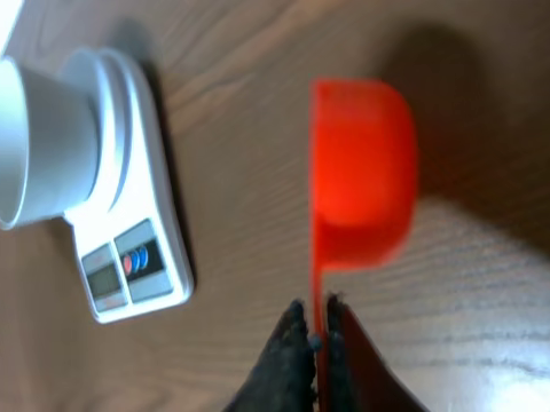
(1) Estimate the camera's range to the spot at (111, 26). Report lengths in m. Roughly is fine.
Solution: 0.35 m
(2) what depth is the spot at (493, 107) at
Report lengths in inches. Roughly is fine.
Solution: 5 in
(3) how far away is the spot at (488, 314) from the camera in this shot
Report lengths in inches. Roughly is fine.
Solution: 5 in
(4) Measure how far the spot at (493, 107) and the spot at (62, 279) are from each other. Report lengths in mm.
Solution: 474 mm
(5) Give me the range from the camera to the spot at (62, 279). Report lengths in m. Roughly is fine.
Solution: 0.45 m
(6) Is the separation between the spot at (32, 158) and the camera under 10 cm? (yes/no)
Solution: No
